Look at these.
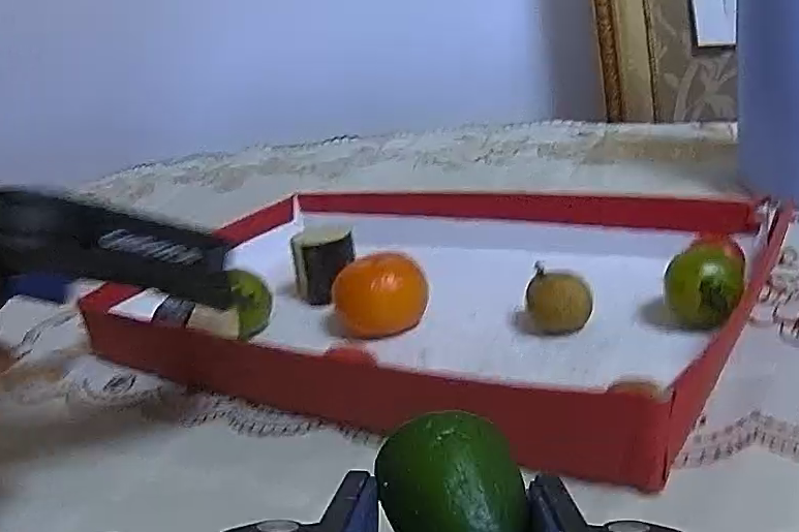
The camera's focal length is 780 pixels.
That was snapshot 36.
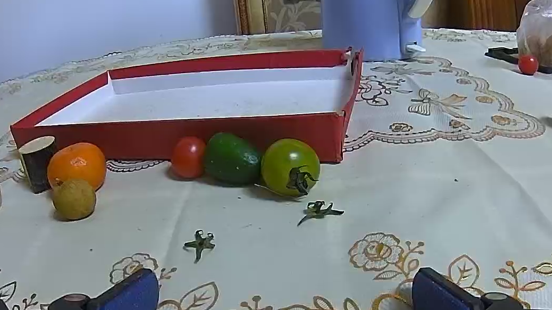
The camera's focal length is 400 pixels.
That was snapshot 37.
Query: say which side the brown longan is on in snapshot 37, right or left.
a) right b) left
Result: b
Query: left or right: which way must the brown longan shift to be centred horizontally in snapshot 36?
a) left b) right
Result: a
